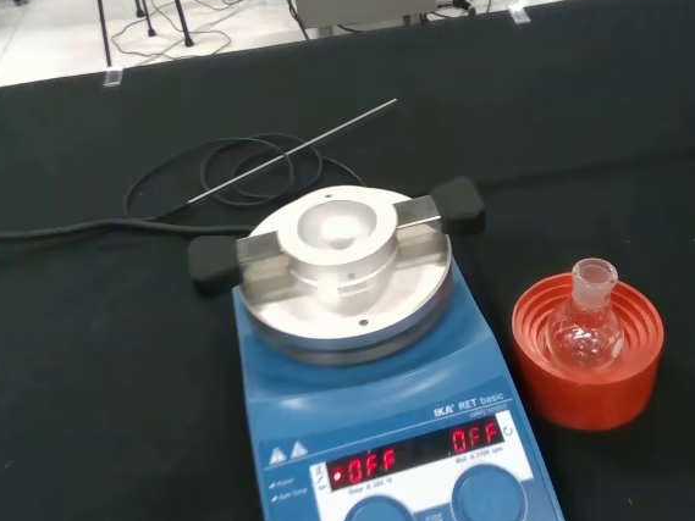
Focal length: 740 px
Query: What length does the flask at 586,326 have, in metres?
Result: Best guess, 0.072 metres.
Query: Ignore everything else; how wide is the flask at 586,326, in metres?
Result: That'd be about 0.041 metres.
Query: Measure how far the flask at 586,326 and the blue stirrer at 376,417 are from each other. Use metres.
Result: roughly 0.144 metres
